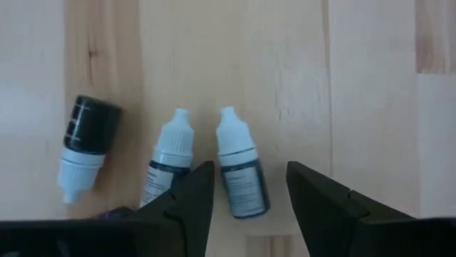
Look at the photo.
Please report the left/right offset of the white cap at x=235, y=140 from the gripper.
Left 0.8 cm
Looking at this frame, how far are the fingertips from the white-capped dropper bottle at x=169, y=164?
3.7 cm
